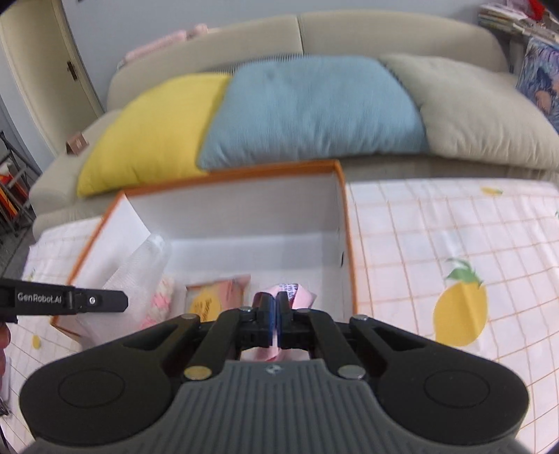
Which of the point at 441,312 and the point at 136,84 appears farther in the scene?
the point at 136,84

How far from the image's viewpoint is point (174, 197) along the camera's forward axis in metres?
0.32

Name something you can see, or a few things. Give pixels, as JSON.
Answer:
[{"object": "pink cloth", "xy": [300, 297]}]

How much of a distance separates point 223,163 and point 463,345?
1.471ft

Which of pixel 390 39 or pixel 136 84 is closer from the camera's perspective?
pixel 390 39

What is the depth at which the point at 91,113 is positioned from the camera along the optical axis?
2069 mm

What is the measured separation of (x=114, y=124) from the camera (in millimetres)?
576

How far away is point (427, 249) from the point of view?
296mm

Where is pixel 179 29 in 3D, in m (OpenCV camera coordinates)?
(-0.466, -0.991, 0.901)

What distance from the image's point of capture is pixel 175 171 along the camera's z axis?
0.45 metres

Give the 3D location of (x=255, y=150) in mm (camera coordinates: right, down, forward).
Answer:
(-35, -143, 422)

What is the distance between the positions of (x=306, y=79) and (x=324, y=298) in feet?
1.41

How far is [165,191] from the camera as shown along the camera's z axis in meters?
0.31

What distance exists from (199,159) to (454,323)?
464 millimetres

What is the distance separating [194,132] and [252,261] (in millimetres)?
298

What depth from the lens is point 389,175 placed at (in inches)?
16.89

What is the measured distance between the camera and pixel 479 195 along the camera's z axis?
0.33 metres

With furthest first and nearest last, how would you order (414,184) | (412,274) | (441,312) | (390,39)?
(390,39)
(414,184)
(412,274)
(441,312)
